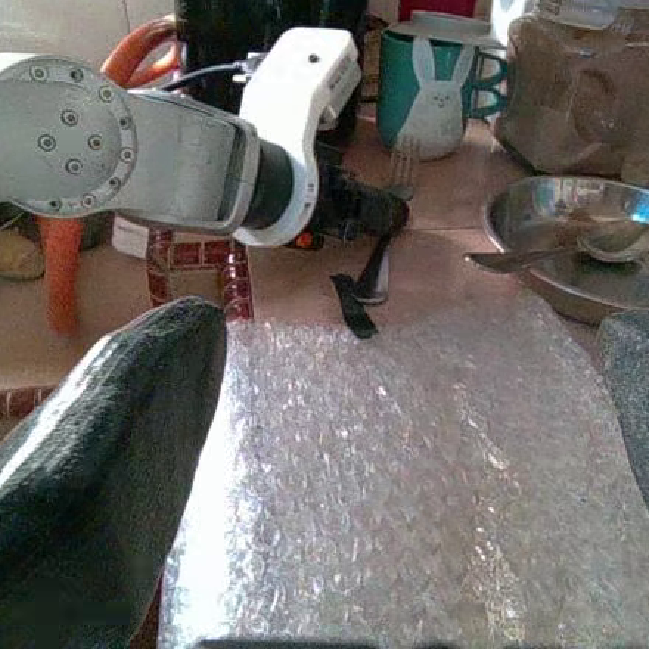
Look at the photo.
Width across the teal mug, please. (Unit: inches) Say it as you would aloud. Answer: Five inches
